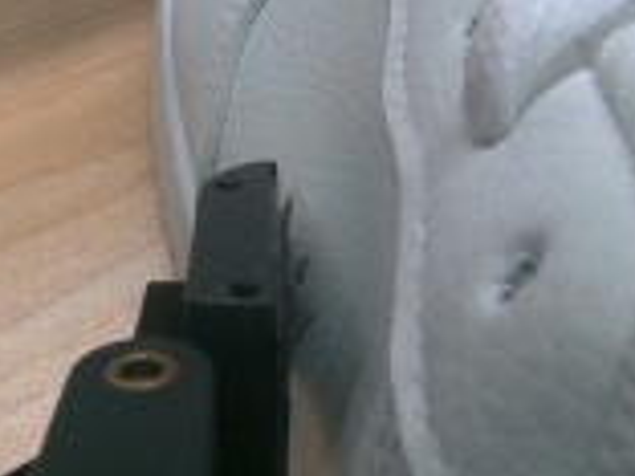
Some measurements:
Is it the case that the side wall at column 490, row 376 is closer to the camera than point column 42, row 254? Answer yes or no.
yes
